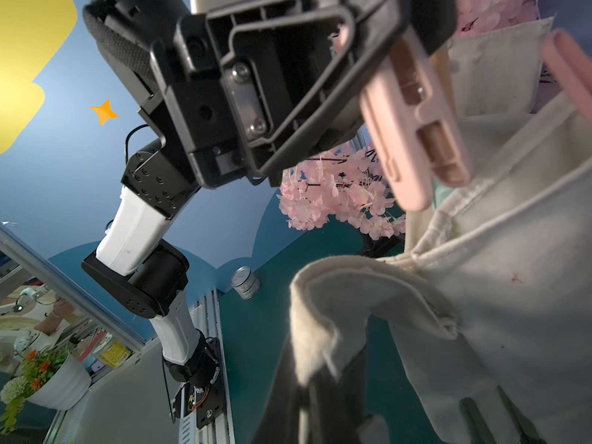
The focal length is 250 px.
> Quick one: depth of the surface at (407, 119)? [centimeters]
6.9 cm
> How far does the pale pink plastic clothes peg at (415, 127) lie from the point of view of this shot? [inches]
2.7 in
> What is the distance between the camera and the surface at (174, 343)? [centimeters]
53.7 cm
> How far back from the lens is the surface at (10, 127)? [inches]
23.5 in
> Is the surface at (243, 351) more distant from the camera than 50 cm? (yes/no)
Yes
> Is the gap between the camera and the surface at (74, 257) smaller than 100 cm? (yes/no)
Yes
